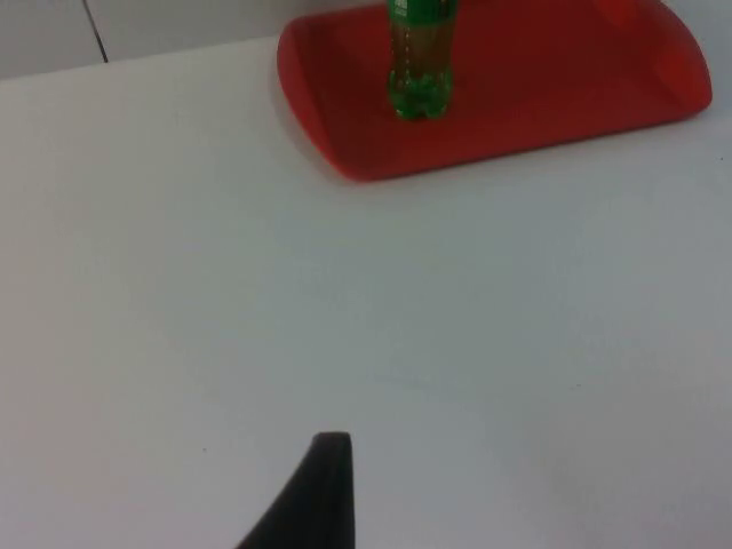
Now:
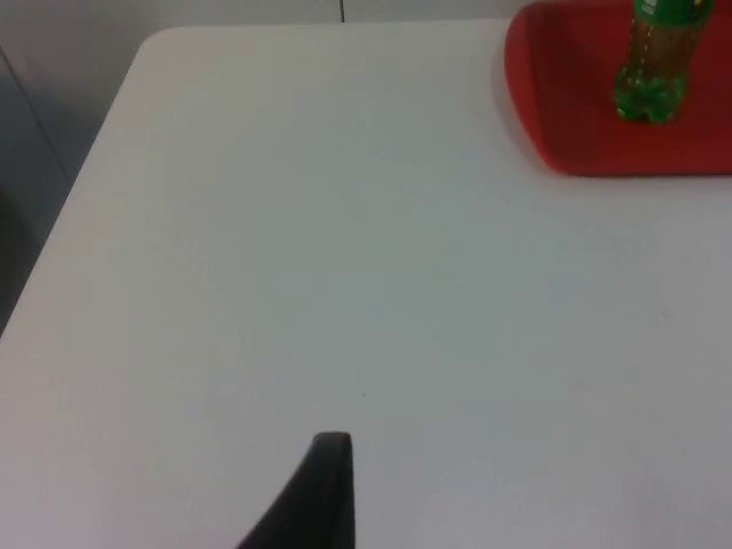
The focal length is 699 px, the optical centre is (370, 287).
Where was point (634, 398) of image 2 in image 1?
[465, 383]
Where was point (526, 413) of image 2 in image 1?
[370, 424]
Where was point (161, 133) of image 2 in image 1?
out of view
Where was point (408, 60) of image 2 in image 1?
[183, 90]
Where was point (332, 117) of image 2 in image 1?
[112, 162]
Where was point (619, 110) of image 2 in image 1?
[397, 111]
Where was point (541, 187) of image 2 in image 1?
[341, 197]
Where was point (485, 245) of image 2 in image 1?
[298, 265]
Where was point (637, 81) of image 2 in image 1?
[407, 81]
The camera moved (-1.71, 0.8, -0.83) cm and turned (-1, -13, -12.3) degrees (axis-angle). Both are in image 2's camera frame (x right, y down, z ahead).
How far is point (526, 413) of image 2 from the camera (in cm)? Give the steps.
Same point in image 1: (370, 424)
Lens distortion: small
Corrected for the turn = (370, 424) rotated by (1, 13, 12.3) degrees = (501, 428)
Disparity in x = 501 - 526 = -25 px
Pixels from centre = 501 - 370 = 131 px
Depth = (focal length * move right - pixels from centre * move ahead) / disparity = (699 * (-1.71) - 131 * (-0.83)) / (-25) = (-1195.29 - (-108.73)) / (-25) = -1086.56 / (-25) = 43.5 cm
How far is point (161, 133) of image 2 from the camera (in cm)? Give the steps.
Same point in image 1: out of view, so can't triangulate
Depth ~ 64.4 cm
